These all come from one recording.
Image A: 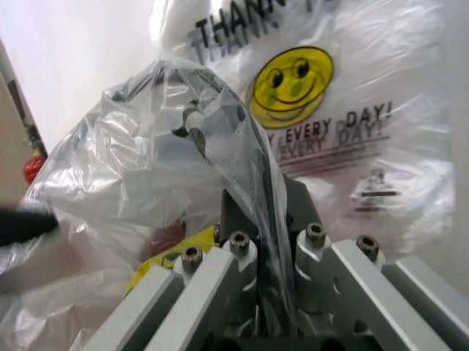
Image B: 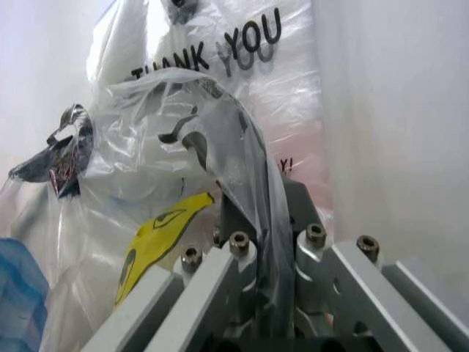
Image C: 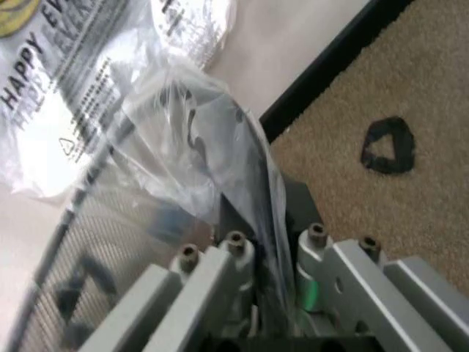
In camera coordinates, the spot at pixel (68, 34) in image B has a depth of 446 millimetres.
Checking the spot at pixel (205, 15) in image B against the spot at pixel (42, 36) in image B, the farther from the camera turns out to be the spot at pixel (42, 36) in image B.
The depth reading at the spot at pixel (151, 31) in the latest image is 258 millimetres.
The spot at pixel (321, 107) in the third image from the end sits 311 millimetres from the camera.
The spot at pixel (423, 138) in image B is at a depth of 308 millimetres.
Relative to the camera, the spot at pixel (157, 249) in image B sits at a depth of 120 millimetres.
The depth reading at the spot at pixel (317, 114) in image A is 315 millimetres.
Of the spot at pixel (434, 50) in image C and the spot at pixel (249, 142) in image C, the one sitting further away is the spot at pixel (434, 50) in image C.
